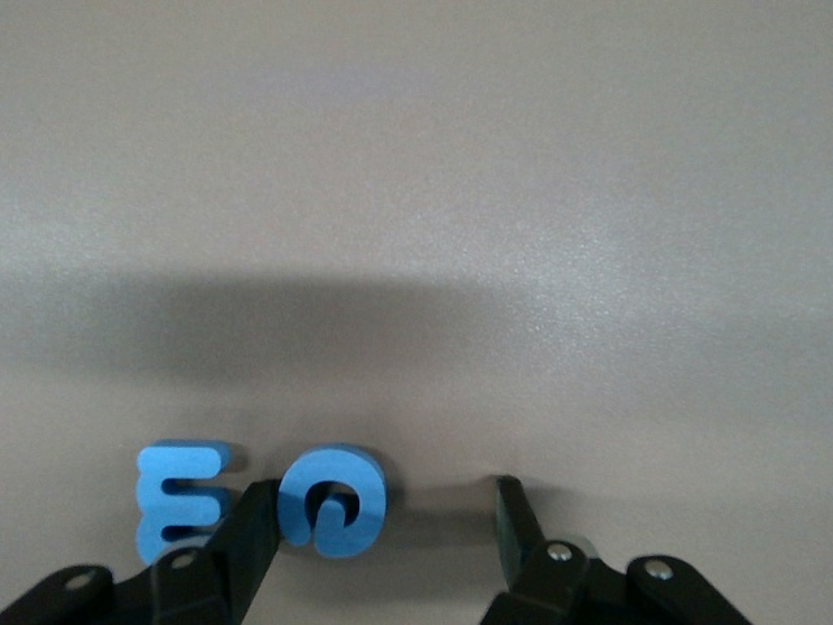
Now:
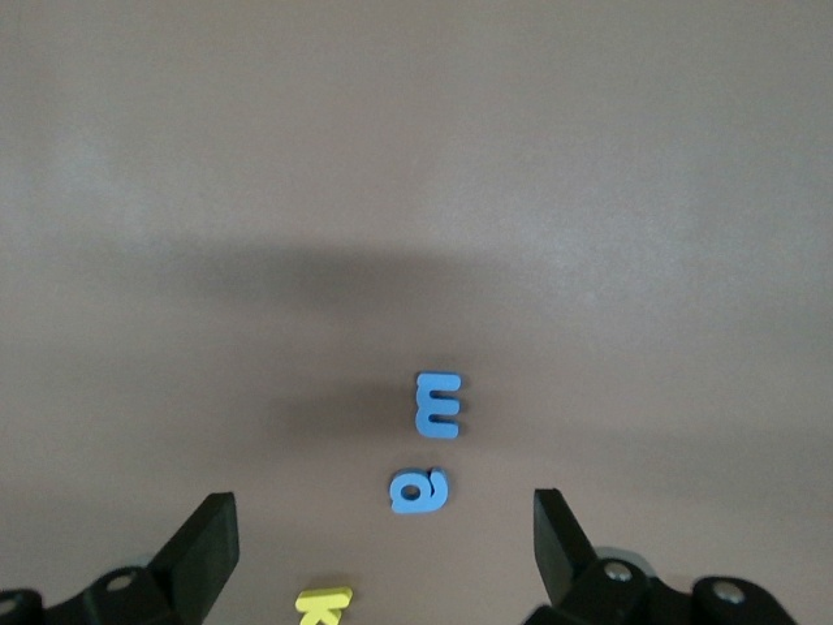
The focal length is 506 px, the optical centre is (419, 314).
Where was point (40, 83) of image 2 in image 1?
out of view
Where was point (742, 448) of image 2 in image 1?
[738, 562]
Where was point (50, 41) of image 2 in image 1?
out of view
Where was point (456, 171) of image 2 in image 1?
[210, 69]
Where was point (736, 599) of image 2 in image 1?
on the gripper
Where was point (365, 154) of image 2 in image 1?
[38, 35]
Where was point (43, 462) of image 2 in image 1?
out of view
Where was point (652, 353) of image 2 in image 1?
[574, 395]
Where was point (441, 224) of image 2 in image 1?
[186, 166]
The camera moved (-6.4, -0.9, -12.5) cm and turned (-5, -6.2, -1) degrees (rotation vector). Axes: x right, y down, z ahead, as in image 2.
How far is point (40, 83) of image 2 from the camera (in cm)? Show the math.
Same point in image 1: out of view, so can't triangulate
Depth by eye ≈ 29.0 cm
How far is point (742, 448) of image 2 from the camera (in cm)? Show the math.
Same point in image 1: (738, 562)
Lens distortion: small
Corrected for the turn = (738, 562) rotated by (5, 6.2, 1) degrees = (801, 532)
Parallax in y = 532 − 448 = 84 px
Pixels from centre = 532 − 314 = 218 px
Depth = (focal length × move down − pixels from centre × move ahead) ÷ parallax = (506 × (-0.9) − 218 × (-12.5)) ÷ 84 = (-455.4 − (-2725)) ÷ 84 = 2269.6 ÷ 84 = 27.0 cm
